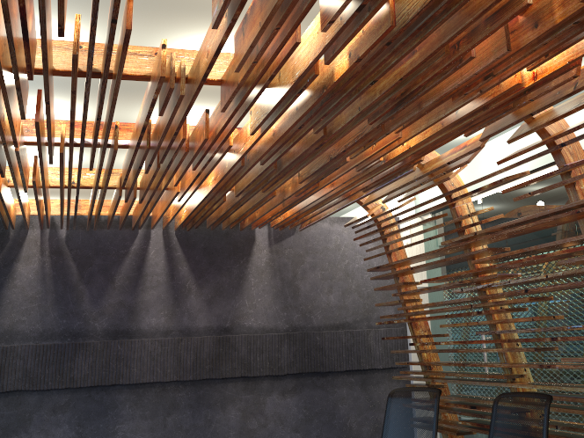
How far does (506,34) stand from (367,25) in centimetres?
70

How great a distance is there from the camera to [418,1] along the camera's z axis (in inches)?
125

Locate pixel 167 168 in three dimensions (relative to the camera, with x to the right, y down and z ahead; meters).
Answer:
(-0.95, -0.39, 6.02)

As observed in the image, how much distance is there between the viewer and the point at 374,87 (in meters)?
4.42

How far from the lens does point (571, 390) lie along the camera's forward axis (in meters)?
5.47

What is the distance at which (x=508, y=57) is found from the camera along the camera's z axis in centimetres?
377

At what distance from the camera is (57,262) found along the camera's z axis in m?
8.94

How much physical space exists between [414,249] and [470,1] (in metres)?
6.89

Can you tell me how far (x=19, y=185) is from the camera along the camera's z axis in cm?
678

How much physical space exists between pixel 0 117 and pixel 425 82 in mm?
2485

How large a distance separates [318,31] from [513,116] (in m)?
1.90

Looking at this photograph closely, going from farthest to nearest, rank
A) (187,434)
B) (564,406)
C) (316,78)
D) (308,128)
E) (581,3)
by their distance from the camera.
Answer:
(187,434), (564,406), (308,128), (316,78), (581,3)

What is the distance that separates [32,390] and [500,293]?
517 cm

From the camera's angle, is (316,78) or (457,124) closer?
(316,78)

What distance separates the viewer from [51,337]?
8.82m

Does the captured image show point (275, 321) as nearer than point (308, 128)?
No

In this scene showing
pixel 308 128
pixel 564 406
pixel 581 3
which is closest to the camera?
pixel 581 3

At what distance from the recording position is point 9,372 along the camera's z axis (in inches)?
341

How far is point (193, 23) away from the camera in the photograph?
4836 mm

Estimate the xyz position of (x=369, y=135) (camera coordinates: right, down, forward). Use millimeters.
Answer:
(532, -561, 5280)

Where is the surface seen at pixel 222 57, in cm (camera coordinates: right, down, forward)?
(-42, -95, 455)

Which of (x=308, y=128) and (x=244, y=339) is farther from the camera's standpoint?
(x=244, y=339)

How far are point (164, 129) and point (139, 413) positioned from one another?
4.80 m
